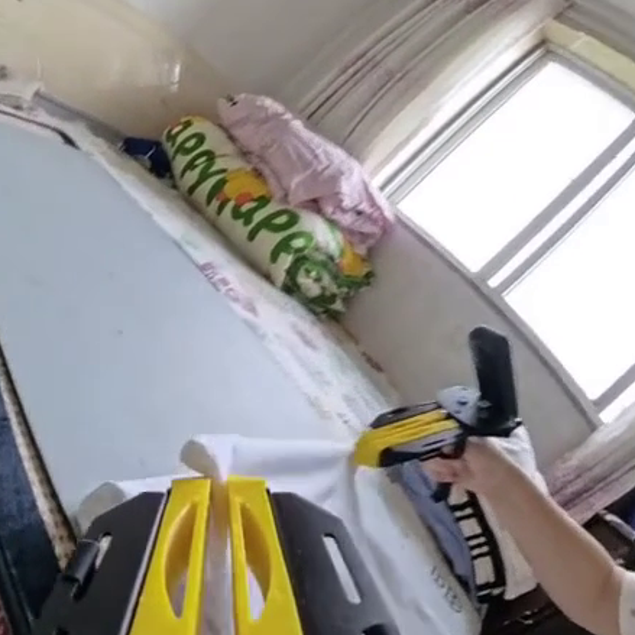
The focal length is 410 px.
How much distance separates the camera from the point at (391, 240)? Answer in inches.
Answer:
Depth: 105.9 in.
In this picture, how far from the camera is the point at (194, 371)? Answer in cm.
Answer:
Somewhere near 62.6 cm.
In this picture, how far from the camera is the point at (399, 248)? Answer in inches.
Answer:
104.7 in from the camera.
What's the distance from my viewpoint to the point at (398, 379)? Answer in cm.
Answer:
It's 247.3 cm away.
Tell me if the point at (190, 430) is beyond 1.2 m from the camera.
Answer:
No
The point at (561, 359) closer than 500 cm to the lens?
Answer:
Yes
